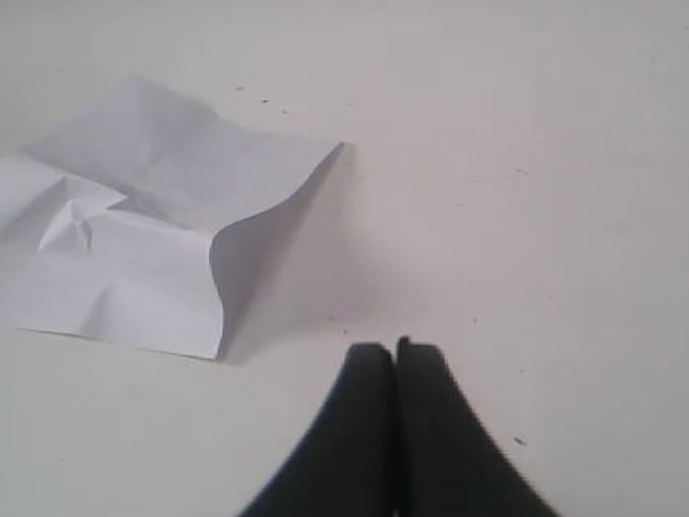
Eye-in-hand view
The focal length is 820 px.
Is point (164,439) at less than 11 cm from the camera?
no
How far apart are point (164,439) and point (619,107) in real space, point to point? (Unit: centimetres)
From point (164,439) to point (619,107) it is 23.4 cm.
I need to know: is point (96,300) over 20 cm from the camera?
yes
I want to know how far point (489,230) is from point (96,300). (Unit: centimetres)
From point (489,230) to point (96,300) it is 14.6 cm.
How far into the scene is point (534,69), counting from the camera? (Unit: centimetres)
By my estimate, point (534,69) is 37.9 cm from the camera.
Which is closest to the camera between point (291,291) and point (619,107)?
Of point (291,291) and point (619,107), the shallower in depth is point (291,291).
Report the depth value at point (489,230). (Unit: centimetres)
Point (489,230) appears at a camera distance of 31.3 cm.
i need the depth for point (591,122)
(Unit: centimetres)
Looking through the camera, point (591,122) is about 35.1 cm away.
